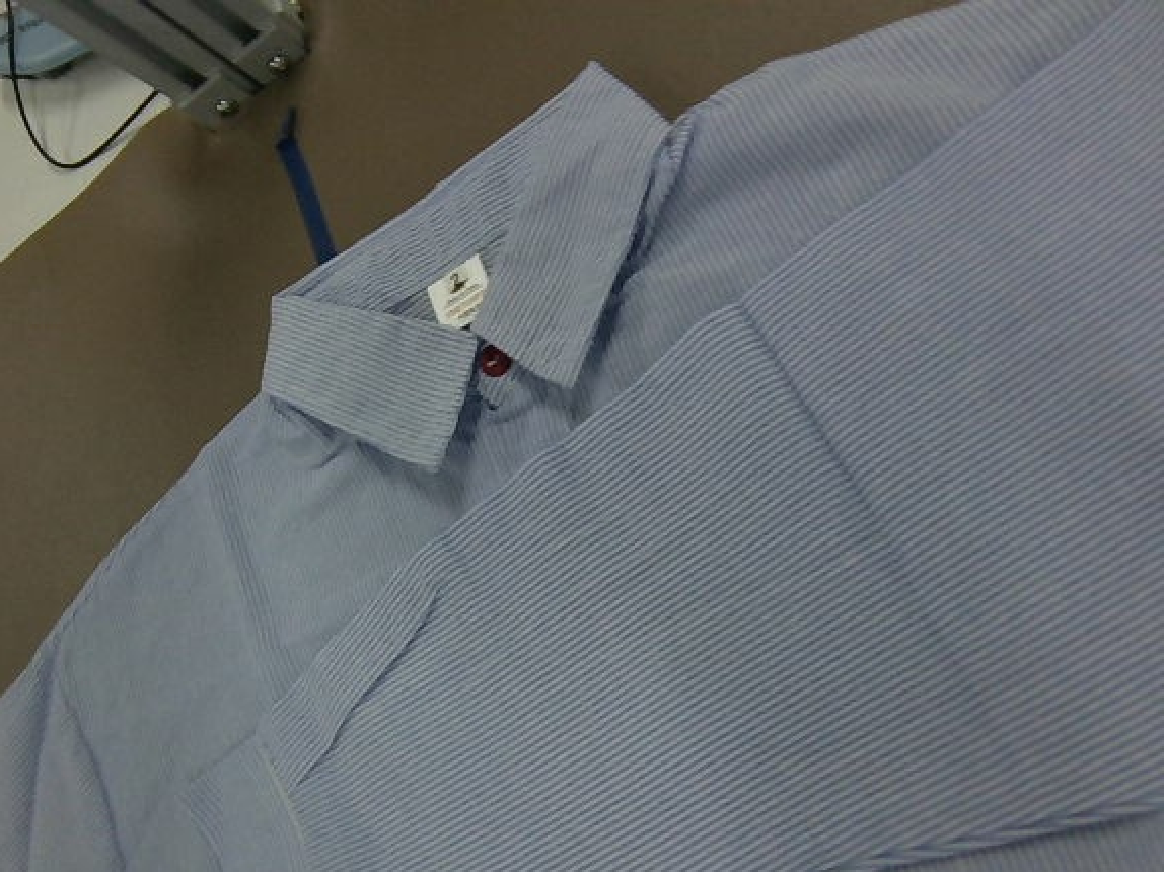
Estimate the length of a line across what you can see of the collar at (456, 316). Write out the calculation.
True span ~ 15.7 cm
Opposite edges: (318, 418), (649, 174)
Span in the image = sqrt((649 - 318)**2 + (418 - 174)**2) = 411 px
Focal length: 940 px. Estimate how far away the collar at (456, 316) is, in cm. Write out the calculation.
Distance = focal length * true span / span in the image = 940 * 15.7 / 411 = 35.9 cm
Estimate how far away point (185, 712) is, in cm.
41.0
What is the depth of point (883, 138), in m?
0.30
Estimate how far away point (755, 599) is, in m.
0.30
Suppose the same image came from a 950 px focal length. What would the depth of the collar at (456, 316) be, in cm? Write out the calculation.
Distance = focal length * true span / span in the image = 950 * 15.7 / 411 = 36.3 cm
